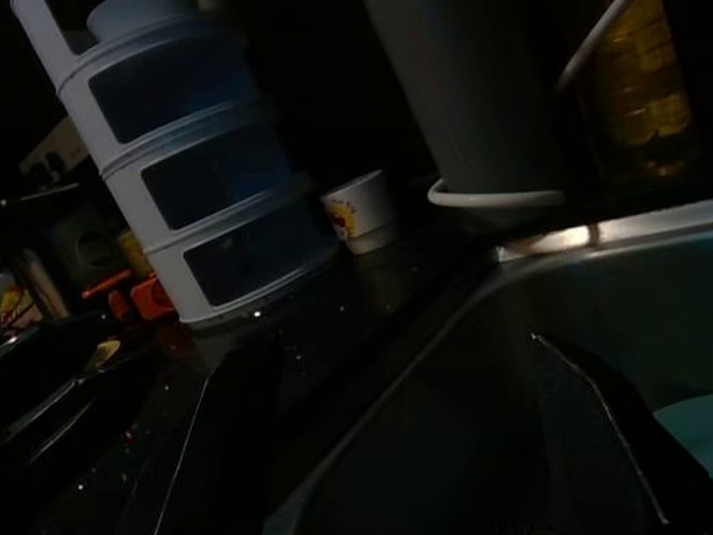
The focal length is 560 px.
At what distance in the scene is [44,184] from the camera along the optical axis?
46.80 inches

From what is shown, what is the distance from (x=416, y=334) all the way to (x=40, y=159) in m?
1.05

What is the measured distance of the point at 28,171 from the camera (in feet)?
3.95

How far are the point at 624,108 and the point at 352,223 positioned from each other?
301 mm

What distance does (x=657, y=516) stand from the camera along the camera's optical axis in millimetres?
64

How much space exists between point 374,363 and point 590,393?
1.009 ft

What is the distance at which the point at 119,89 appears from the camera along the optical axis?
611 mm

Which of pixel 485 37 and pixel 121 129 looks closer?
pixel 485 37

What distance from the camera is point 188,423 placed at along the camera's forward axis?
7.8 centimetres

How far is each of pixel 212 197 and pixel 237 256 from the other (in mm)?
72

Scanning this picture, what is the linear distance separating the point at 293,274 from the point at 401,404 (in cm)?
28.7

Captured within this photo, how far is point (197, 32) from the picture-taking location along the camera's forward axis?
2.057 feet

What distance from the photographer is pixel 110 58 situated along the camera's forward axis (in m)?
0.58

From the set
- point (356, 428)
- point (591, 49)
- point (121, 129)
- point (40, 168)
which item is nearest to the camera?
point (356, 428)

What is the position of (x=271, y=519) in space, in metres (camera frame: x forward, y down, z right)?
(0.291, 0.131, -0.044)

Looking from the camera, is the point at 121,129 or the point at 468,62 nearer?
the point at 468,62

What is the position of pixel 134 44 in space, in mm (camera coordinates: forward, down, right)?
(590, -235, -233)

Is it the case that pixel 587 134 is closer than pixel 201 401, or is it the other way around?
pixel 201 401

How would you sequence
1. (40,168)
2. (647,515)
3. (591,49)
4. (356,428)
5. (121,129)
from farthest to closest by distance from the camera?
1. (40,168)
2. (121,129)
3. (591,49)
4. (356,428)
5. (647,515)

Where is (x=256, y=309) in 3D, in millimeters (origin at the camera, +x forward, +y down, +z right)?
(621, 46, -110)

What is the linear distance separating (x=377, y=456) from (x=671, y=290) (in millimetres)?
258

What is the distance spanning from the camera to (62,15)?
23.23 inches

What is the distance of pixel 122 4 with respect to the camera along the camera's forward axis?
23.44 inches
